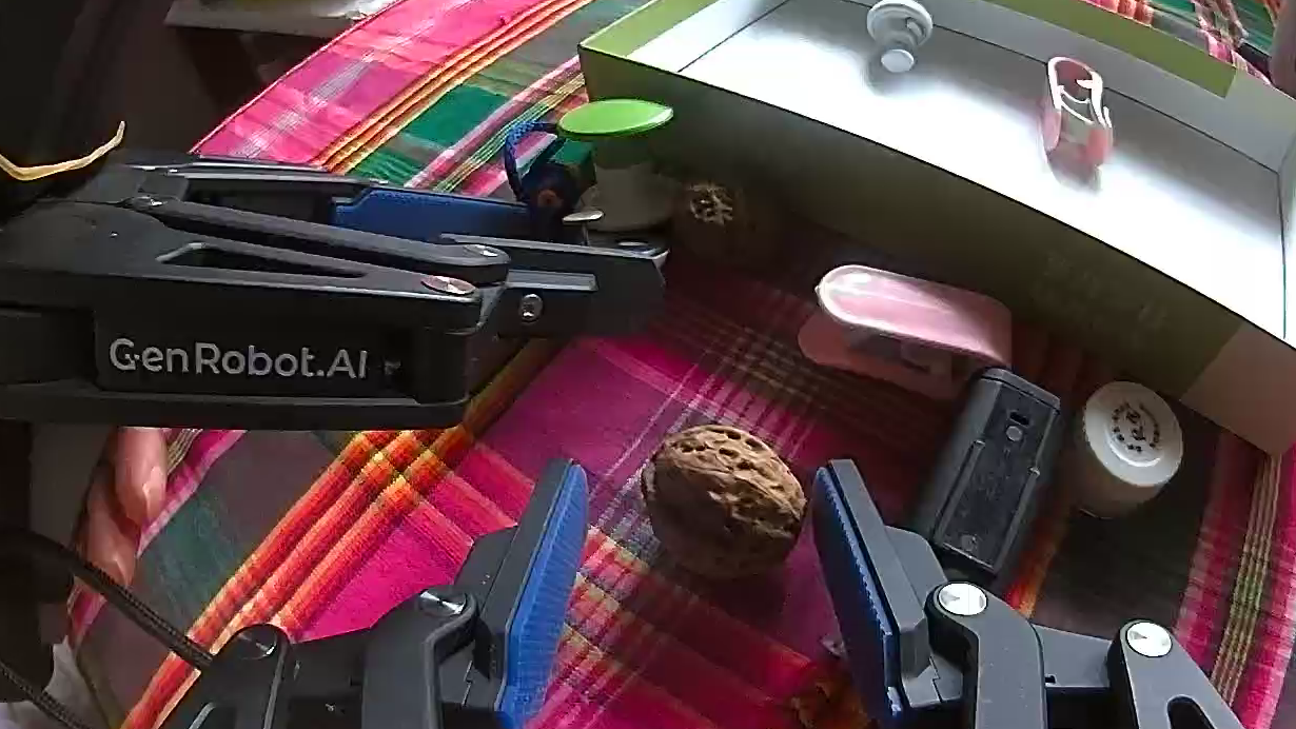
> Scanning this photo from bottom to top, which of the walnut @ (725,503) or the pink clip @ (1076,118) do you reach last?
the pink clip
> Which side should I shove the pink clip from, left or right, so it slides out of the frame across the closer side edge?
left
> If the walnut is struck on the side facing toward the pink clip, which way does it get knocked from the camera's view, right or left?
left
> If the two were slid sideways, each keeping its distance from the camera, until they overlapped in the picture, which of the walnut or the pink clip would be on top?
the walnut
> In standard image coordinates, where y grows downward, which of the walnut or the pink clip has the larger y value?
the walnut
